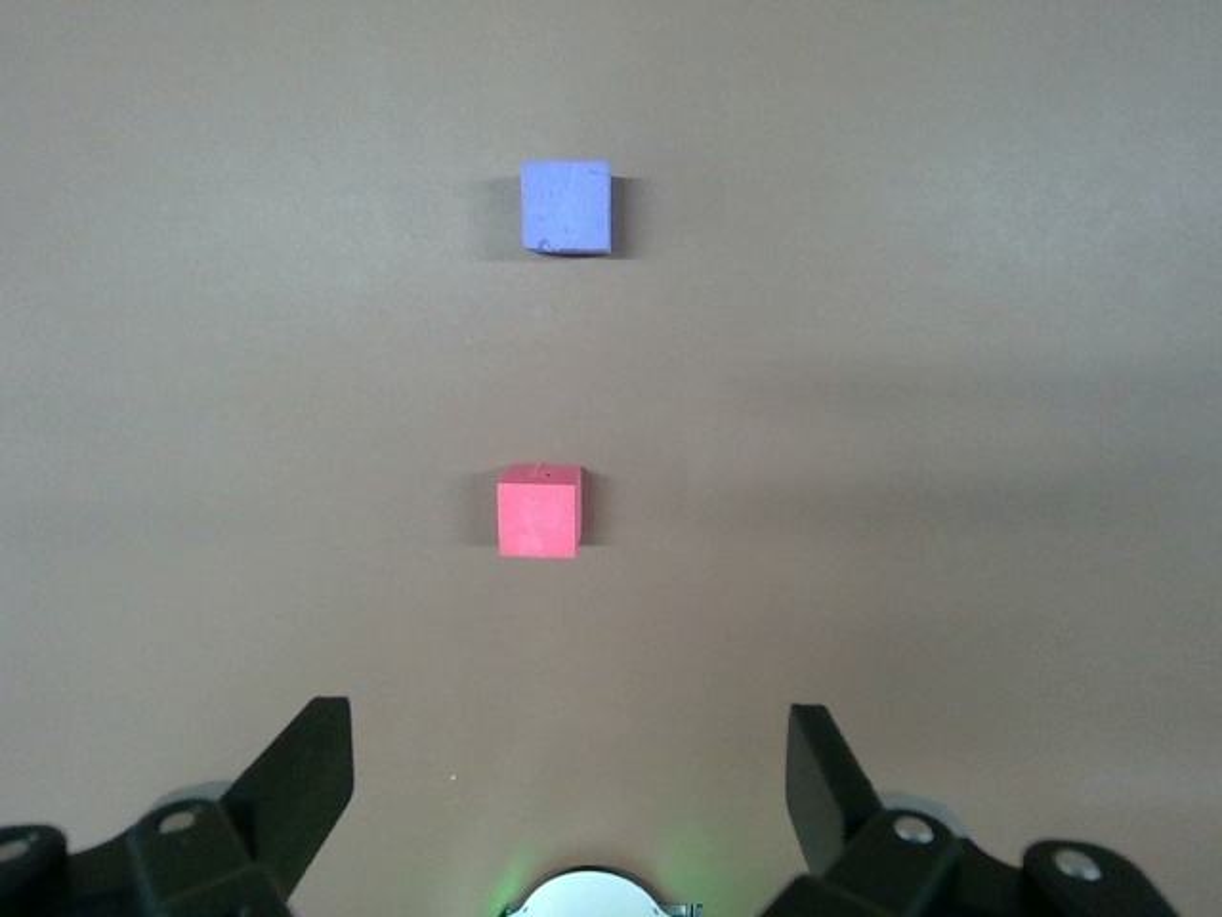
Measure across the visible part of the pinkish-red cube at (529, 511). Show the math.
Real span ≈ 6.6 cm
Edges: (497, 511), (583, 511)
Apparent span = 583 - 497 = 86 px
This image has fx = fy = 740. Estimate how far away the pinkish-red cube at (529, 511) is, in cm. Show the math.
Distance from the camera = focal length × real span / apparent span = 740 × 6.6 / 86 = 56.8 cm
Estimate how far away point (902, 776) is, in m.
0.678
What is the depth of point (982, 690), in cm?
65.6
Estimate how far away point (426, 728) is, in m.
0.681
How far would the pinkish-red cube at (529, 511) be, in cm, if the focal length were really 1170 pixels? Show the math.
Distance from the camera = focal length × real span / apparent span = 1170 × 6.6 / 86 = 89.8 cm
